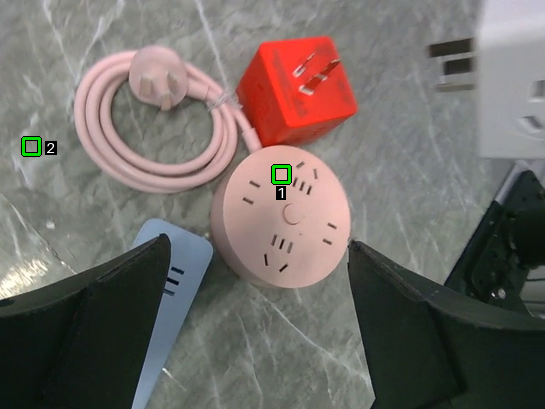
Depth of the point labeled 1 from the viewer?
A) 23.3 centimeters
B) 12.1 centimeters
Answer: A) 23.3 centimeters
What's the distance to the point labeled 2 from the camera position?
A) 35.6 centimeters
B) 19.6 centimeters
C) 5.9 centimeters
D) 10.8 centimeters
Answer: B) 19.6 centimeters
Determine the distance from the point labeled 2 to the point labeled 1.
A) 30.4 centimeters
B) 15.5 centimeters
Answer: B) 15.5 centimeters
